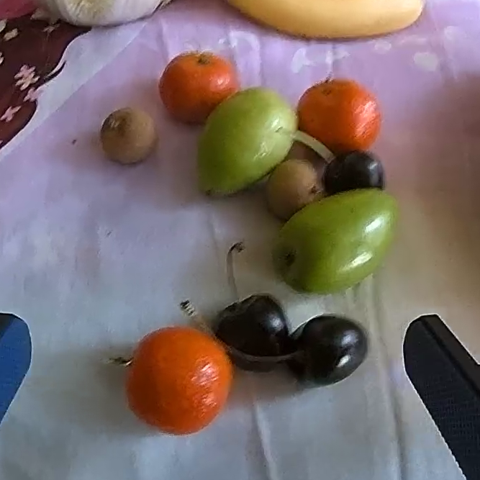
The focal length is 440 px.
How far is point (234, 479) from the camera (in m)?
0.132
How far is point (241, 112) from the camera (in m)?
0.185
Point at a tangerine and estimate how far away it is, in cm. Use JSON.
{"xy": [338, 114], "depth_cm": 19.3}
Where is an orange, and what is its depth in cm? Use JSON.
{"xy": [178, 383], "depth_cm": 12.6}
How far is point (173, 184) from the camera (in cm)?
20.1
